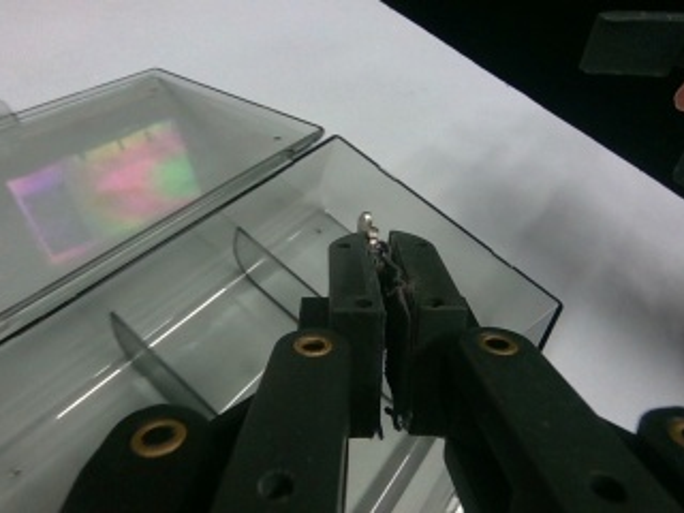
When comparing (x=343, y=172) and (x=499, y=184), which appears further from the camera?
(x=499, y=184)

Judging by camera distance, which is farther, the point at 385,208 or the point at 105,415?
the point at 385,208

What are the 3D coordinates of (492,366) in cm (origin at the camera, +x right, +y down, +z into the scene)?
(2.0, 1.5, 6.2)

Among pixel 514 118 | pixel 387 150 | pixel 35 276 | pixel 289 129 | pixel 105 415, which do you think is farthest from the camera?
pixel 514 118

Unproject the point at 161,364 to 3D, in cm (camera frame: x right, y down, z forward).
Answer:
(-6.3, 3.8, 16.0)

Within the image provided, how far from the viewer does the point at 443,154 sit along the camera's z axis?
0.305m

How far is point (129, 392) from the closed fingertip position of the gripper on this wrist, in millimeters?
103

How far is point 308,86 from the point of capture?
307 millimetres

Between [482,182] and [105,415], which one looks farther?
[482,182]

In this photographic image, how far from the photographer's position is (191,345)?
0.584ft

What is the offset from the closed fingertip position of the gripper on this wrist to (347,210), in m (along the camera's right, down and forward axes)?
(-0.005, -0.031, 0.121)

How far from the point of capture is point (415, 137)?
0.308m

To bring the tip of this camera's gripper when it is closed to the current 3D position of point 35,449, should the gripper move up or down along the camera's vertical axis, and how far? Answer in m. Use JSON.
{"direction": "down", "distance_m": 0.053}

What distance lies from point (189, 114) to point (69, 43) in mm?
84

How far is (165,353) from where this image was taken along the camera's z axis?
0.173 metres

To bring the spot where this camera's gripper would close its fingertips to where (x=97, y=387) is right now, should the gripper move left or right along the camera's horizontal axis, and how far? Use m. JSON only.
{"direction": "left", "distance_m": 0.093}

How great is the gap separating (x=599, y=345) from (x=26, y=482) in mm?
256

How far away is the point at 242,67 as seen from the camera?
29.8cm

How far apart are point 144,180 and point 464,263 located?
6.10 inches

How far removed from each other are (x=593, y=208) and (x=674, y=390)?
0.129 m

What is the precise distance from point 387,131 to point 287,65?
0.274 ft

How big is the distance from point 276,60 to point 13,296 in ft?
0.726

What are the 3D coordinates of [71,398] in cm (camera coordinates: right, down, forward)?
(-9.2, 4.8, 15.5)

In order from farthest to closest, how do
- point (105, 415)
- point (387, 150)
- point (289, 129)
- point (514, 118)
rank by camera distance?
point (514, 118)
point (387, 150)
point (289, 129)
point (105, 415)

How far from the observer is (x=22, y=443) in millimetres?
143

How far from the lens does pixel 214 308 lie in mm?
191

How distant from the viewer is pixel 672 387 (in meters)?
0.243
